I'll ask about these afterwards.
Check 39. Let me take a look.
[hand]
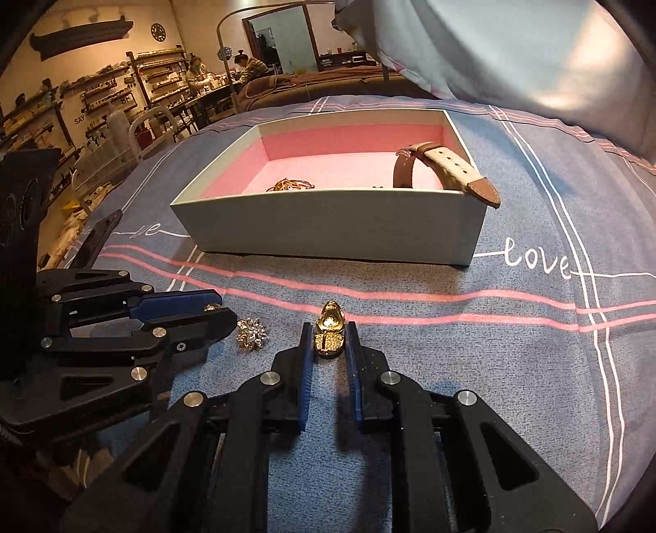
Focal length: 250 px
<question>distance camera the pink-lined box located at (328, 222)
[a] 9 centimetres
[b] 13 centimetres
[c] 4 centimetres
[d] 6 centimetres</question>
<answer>[b]</answer>
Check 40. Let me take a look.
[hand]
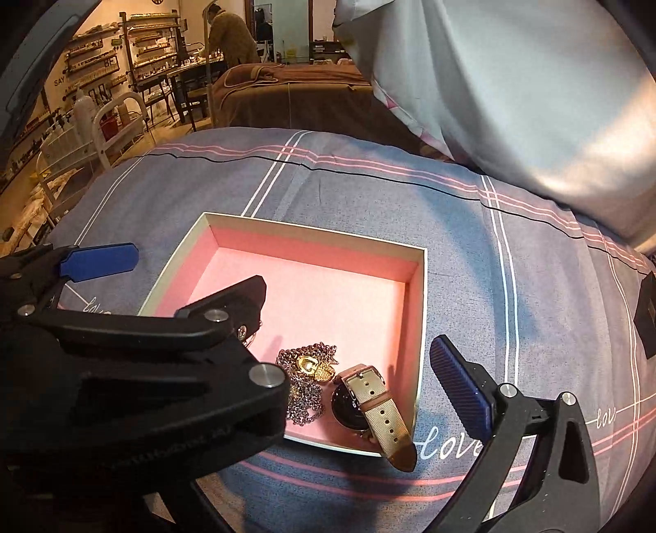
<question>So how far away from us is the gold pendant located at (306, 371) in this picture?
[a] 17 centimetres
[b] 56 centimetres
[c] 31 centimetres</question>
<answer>[a]</answer>
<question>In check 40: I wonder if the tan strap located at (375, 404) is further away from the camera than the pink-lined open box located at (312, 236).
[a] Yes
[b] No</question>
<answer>[b]</answer>
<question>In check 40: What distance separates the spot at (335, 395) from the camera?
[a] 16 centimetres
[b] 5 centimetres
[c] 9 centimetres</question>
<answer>[a]</answer>
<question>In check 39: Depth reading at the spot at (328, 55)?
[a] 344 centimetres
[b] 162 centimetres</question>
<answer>[a]</answer>
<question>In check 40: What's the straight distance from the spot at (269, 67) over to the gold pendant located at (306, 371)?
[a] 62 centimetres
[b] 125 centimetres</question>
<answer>[b]</answer>
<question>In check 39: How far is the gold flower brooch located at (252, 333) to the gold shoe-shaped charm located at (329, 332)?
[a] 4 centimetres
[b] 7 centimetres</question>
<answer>[a]</answer>
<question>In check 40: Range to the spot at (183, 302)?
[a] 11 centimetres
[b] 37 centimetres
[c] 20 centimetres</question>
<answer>[c]</answer>
